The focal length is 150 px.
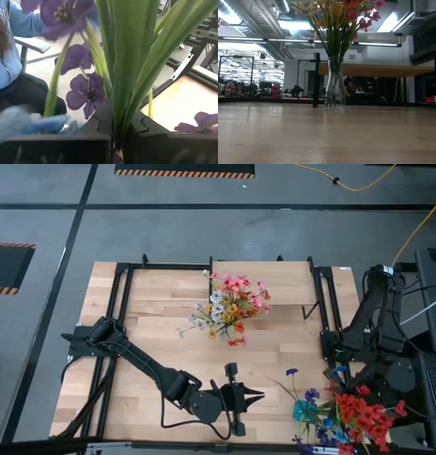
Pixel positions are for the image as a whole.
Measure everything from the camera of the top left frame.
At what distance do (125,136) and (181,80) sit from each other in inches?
28.23

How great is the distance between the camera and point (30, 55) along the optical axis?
205.6 centimetres

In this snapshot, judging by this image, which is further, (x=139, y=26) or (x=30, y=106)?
(x=30, y=106)

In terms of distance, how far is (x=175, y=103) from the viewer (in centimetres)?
57.8

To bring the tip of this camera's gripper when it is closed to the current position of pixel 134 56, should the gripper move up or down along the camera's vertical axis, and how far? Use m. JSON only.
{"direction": "up", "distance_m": 0.029}

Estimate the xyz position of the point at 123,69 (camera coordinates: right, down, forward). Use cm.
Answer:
(0.7, -0.6, 6.9)

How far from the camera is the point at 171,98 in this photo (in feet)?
1.943

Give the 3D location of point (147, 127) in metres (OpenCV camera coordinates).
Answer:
(0.017, 0.020, 0.066)

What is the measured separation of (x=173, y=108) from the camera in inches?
21.62

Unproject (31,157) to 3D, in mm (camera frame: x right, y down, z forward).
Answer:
(-19, 18, 34)

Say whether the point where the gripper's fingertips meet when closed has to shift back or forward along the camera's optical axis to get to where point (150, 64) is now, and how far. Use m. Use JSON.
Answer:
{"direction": "back", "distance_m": 0.040}

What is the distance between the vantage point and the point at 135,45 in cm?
6.6

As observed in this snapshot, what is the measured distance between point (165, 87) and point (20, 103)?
664mm

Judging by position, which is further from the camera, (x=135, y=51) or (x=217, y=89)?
(x=217, y=89)

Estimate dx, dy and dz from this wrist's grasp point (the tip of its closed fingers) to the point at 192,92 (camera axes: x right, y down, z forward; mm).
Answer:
(355, 28, 544)

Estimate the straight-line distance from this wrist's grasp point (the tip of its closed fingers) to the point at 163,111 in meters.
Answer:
0.467

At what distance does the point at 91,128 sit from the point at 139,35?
0.045 metres

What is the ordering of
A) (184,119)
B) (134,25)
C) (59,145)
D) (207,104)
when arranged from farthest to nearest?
(207,104)
(184,119)
(134,25)
(59,145)

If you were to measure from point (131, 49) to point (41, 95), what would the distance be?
0.757 m

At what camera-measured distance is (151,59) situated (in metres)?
0.069

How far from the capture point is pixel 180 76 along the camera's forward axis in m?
0.729

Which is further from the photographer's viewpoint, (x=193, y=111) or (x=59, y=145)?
(x=193, y=111)

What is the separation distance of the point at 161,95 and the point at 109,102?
54.6 cm

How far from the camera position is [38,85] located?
2.509ft

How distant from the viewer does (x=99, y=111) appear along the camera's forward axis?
81mm

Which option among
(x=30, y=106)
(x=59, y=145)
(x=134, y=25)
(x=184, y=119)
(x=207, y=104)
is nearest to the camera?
(x=59, y=145)
